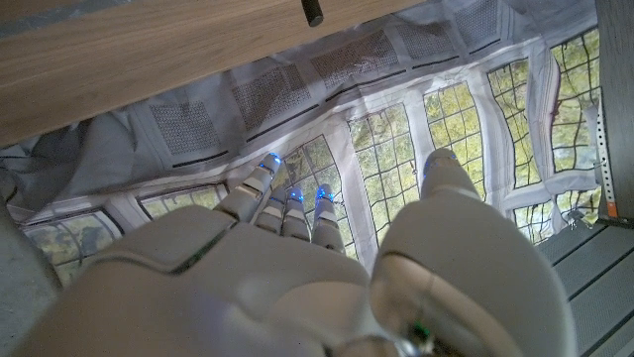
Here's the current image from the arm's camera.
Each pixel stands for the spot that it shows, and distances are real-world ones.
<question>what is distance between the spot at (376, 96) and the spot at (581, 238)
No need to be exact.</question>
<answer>Approximately 2.35 m.</answer>
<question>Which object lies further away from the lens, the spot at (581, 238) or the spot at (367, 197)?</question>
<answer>The spot at (581, 238) is the farther one.</answer>
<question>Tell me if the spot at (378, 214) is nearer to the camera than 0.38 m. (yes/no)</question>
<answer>no</answer>
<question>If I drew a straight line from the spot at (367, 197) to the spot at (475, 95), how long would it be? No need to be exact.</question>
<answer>About 0.43 m.</answer>
